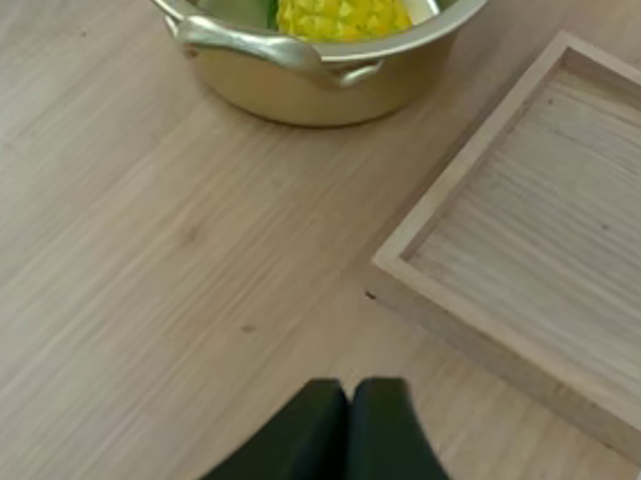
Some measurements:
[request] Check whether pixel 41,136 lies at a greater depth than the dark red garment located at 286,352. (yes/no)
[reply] I can't spot any dark red garment.
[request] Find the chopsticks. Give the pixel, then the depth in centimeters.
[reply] I'd need a view that shows the chopsticks, and this one doesn't.
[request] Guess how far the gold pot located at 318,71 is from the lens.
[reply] about 33.5 centimeters
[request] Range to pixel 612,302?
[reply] about 35.0 centimeters
